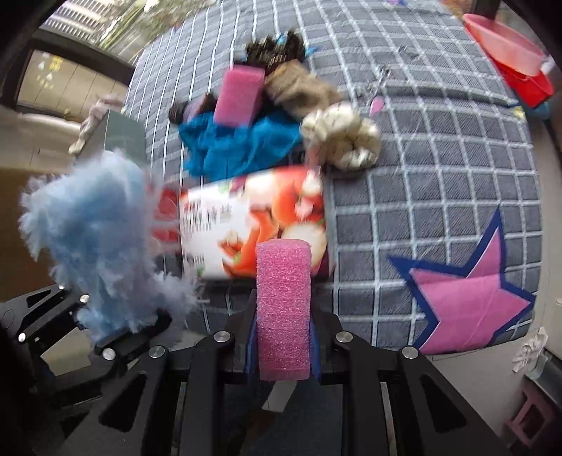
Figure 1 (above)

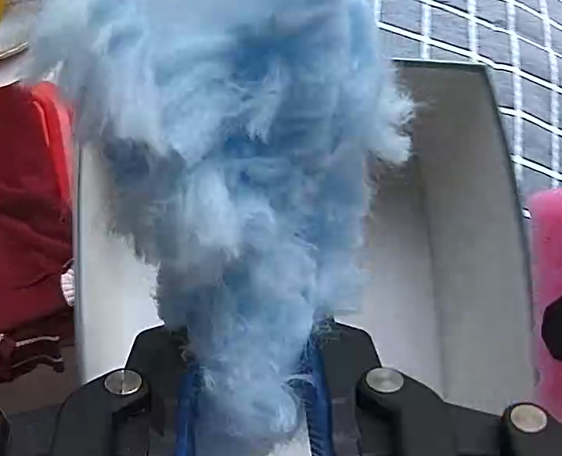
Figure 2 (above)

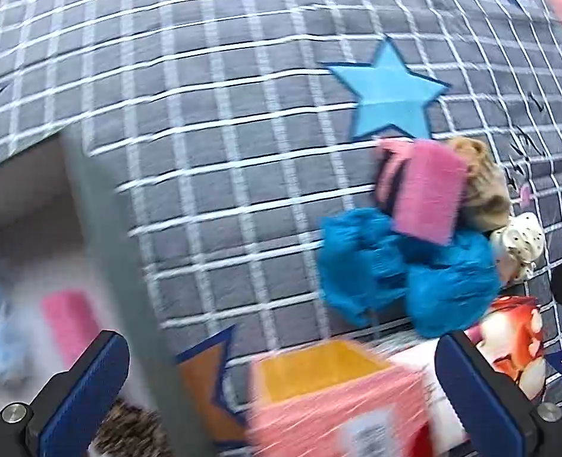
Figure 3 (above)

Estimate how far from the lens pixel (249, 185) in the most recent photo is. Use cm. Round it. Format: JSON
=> {"answer_cm": 29}
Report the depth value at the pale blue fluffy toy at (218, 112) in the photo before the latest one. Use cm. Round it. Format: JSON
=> {"answer_cm": 7}
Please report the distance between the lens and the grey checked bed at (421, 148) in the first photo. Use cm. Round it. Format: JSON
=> {"answer_cm": 18}
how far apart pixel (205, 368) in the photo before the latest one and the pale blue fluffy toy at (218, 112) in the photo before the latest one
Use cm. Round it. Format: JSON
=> {"answer_cm": 4}
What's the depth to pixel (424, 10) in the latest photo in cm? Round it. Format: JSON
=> {"answer_cm": 34}
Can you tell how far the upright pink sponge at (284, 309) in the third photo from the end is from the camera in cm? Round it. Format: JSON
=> {"answer_cm": 9}
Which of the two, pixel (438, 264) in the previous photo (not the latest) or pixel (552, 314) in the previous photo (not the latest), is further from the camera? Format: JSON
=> {"answer": "pixel (438, 264) in the previous photo (not the latest)"}
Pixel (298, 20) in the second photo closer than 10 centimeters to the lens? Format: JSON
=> {"answer": true}
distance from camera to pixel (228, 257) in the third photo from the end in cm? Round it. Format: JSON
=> {"answer_cm": 18}
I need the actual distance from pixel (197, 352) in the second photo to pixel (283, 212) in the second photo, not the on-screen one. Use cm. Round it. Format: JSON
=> {"answer_cm": 3}
